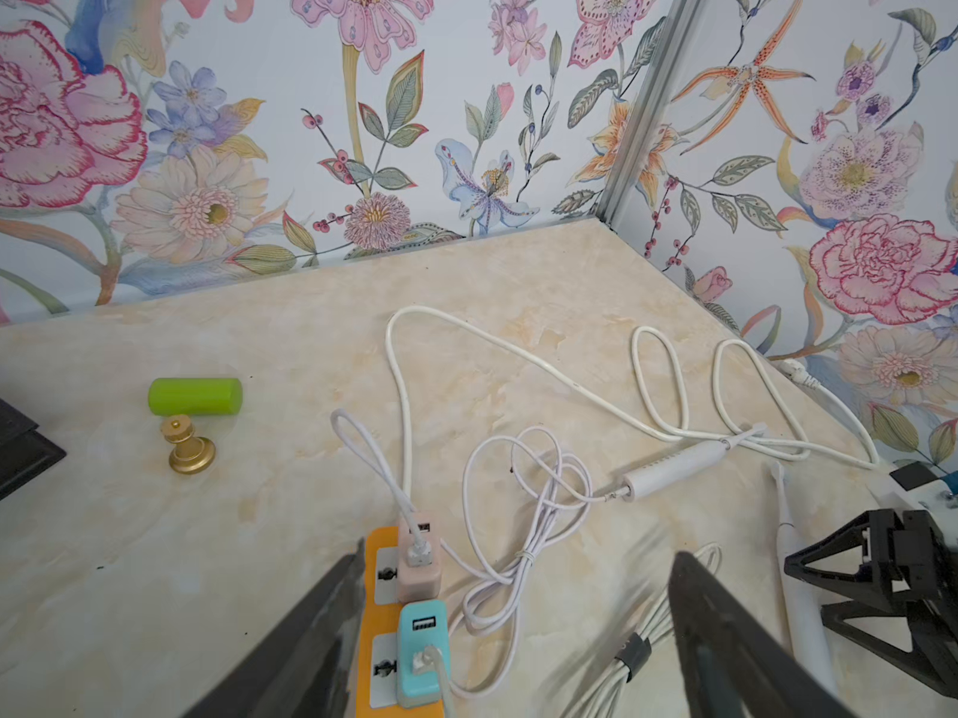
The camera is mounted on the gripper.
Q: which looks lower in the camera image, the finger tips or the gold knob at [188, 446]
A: the finger tips
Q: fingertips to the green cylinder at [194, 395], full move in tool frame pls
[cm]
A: left by 26.5cm; down by 9.1cm; forward by 21.5cm
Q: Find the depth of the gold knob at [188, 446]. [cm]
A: 30.5cm
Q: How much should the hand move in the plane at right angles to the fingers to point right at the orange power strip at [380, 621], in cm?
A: left by 8.7cm; down by 16.8cm
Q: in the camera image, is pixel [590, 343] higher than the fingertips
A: yes
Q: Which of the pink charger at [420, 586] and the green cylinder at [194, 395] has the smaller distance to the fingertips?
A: the pink charger
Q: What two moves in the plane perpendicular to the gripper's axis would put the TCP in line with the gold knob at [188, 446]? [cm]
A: left by 25.1cm; down by 11.1cm
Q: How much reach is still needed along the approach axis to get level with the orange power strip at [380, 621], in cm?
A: 9.1cm
